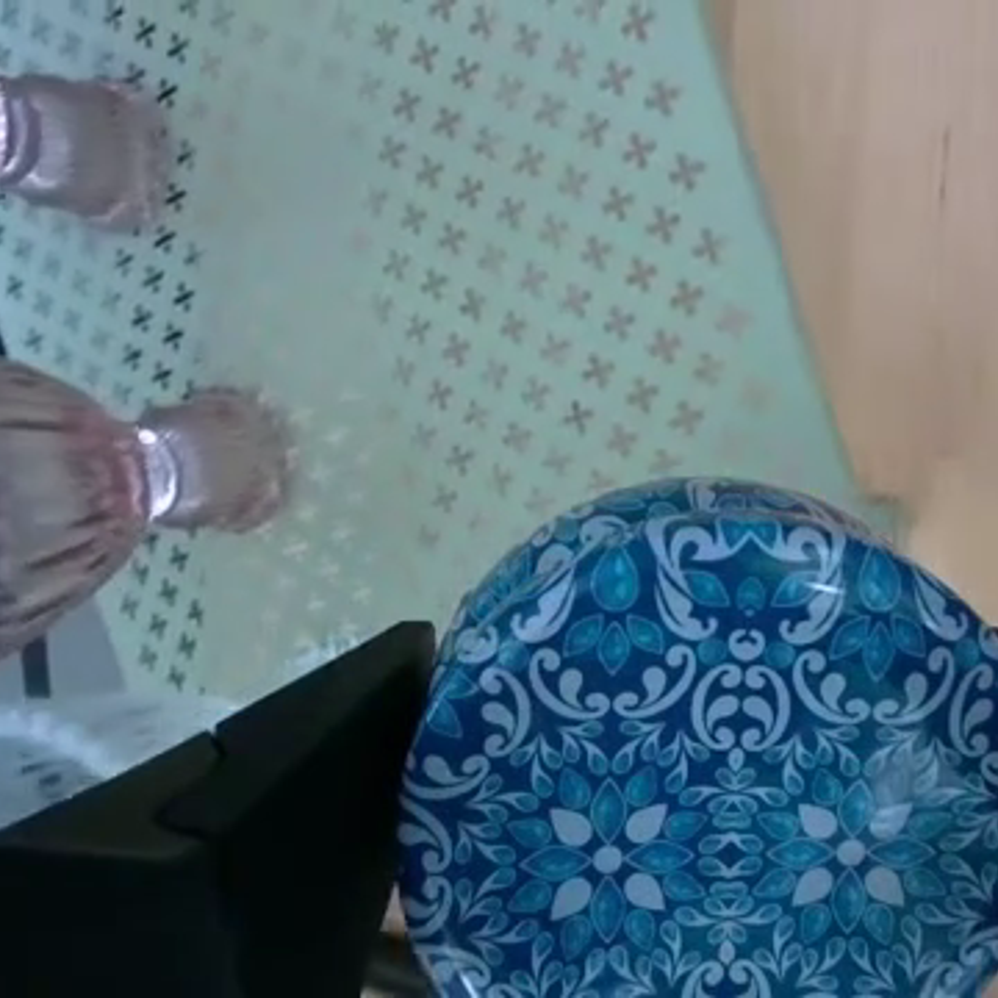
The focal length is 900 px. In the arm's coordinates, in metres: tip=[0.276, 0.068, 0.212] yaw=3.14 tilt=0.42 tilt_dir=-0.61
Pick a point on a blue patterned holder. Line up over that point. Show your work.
Blue patterned holder: pixel (730, 666)
Where the gripper would land: (695, 664)
Error right in the image ≈ 0.010 m
Error up in the image ≈ 0.007 m
Image right, in the arm's axes = (cos(yaw), sin(yaw)) = (cos(3.14), sin(3.14)) = (-1.000, 0.002)
Image up, in the arm's axes = (-sin(yaw), cos(yaw)) = (-0.002, -1.000)
Move = error right * image right + error up * image up = 0.010 * (-1.000, 0.002) + 0.007 * (-0.002, -1.000) = (-0.010, -0.007) m
New position = tip + move = (0.276, 0.068) + (-0.010, -0.007) = (0.266, 0.061) m
Length of the move = sqrt((-0.010)^2 + (-0.007)^2) = 0.012 m
Lined up before moving (within 0.02 m)? 0.012 < 0.02, so yes
